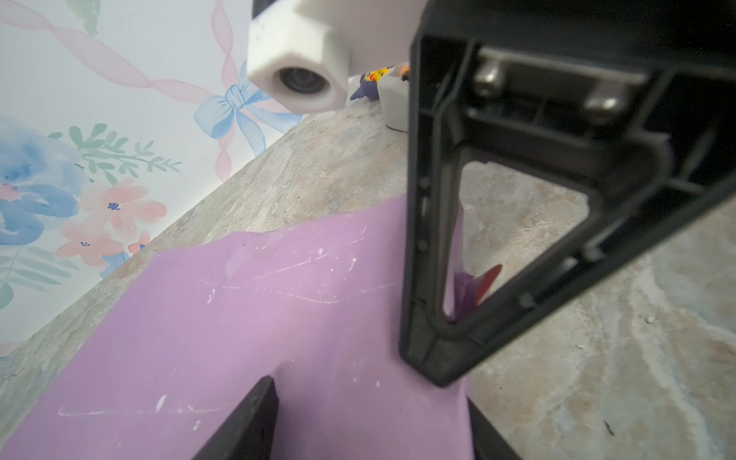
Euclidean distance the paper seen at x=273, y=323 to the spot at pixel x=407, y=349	6.6 cm
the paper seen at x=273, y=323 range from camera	11.4 cm
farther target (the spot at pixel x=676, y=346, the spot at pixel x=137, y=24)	the spot at pixel x=137, y=24
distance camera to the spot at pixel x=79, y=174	36.1 cm
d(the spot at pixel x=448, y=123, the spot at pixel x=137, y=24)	48.3 cm
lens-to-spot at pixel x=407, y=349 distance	7.5 cm
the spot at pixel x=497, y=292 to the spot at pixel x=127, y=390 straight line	16.3 cm
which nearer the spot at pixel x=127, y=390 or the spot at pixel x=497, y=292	the spot at pixel x=497, y=292
